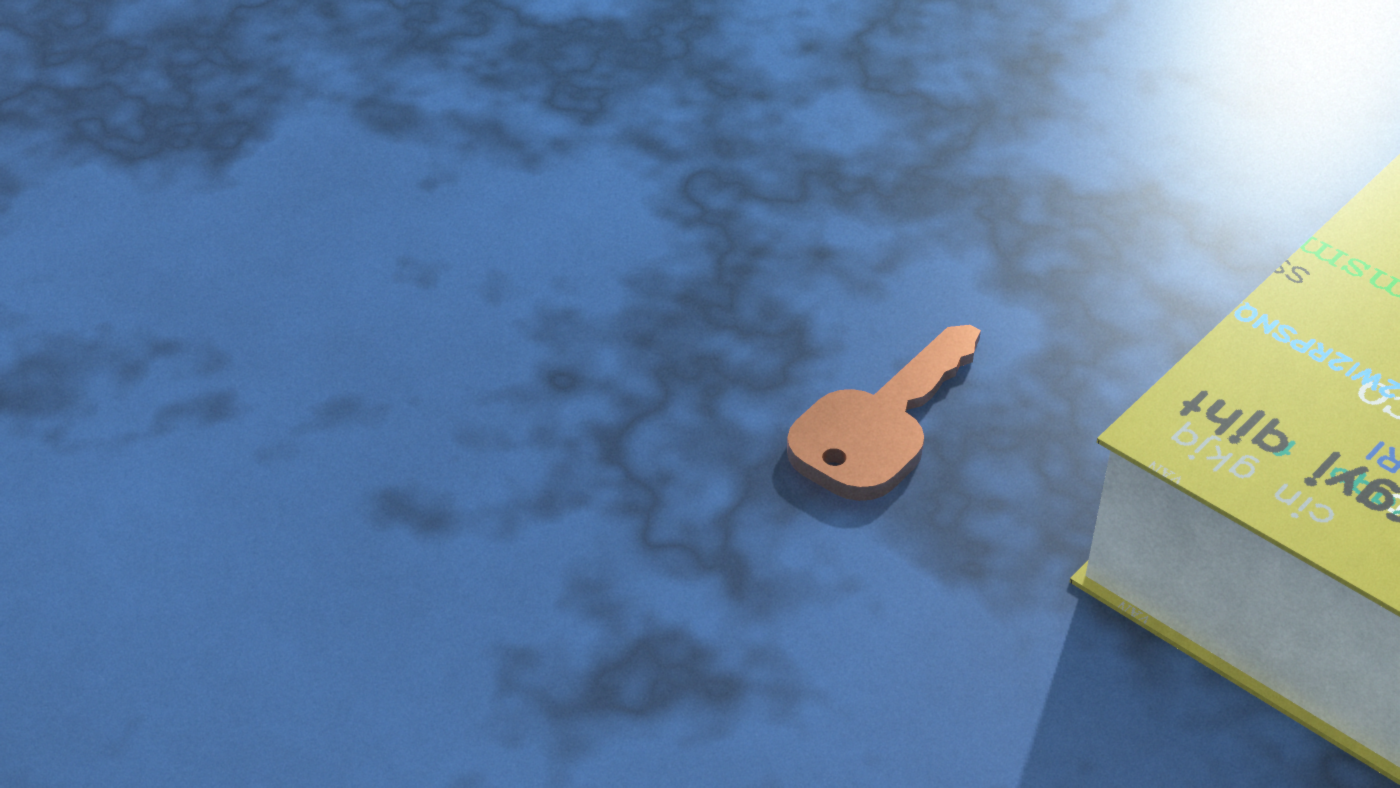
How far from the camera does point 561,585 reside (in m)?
0.350

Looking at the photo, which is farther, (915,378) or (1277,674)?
(915,378)

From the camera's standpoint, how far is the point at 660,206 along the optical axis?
0.416 meters

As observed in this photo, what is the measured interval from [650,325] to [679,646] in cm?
7.2

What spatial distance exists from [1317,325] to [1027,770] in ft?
0.275

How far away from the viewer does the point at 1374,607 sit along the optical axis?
312 mm

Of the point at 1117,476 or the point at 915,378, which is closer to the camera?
the point at 1117,476

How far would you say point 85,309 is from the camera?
1.294 feet

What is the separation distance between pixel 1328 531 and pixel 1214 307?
89mm

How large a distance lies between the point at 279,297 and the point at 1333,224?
0.594 feet

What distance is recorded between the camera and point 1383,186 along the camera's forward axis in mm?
372

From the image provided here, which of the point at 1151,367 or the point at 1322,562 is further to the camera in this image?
the point at 1151,367

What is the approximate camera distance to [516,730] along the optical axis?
33.0 centimetres

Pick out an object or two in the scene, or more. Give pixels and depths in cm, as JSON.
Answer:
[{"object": "key", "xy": [876, 423], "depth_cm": 37.2}]

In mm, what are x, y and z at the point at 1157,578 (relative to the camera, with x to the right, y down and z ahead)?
(69, 28, 340)

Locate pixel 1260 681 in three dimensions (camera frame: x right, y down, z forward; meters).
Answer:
(0.084, 0.043, 0.336)

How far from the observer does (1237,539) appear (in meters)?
0.323

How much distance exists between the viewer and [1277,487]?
322mm
